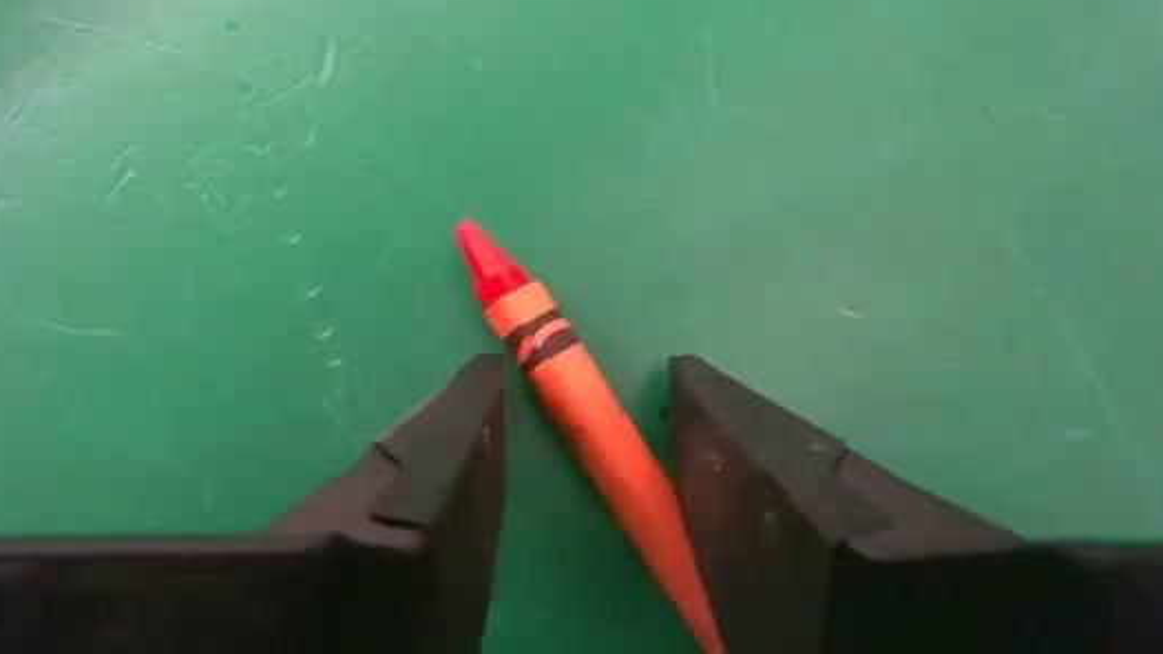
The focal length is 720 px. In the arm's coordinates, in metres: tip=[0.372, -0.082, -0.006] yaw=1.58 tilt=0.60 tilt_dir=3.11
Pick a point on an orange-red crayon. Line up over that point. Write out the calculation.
Orange-red crayon: at (571, 389)
Where the gripper would land: (589, 387)
Error right in the picture ≈ -0.003 m
Error up in the picture ≈ -0.001 m
Picture right, in the arm's axes = (cos(yaw), sin(yaw)) = (cos(1.58), sin(1.58)) = (-0.009, 1.000)
Picture up, in the arm's axes = (-sin(yaw), cos(yaw)) = (-1.000, -0.009)
Move = error right × picture right + error up × picture up = -0.003 × (-0.009, 1.000) + (-0.001) × (-1.000, -0.009) = (0.001, -0.003) m
Goal = tip + move = (0.372, -0.082) + (0.001, -0.003) = (0.373, -0.085) m
Length of the move = √(0.001² + (-0.003)²) = 0.003 m
Already lined up (within 0.02 m)? 0.003 < 0.02, so yes
